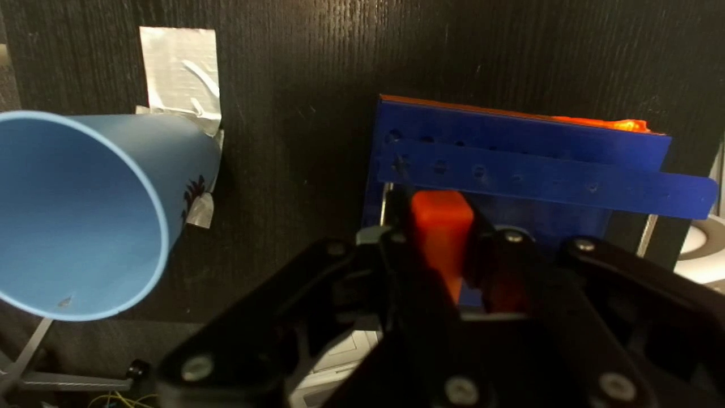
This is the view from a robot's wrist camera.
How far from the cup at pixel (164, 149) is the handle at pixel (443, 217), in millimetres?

~146 mm

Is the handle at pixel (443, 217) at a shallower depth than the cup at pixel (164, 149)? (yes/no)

yes

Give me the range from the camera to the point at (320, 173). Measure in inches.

~13.5 in

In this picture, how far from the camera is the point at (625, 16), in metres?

~0.308 m

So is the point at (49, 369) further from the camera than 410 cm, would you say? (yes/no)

no

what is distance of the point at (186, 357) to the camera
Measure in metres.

~0.080 m

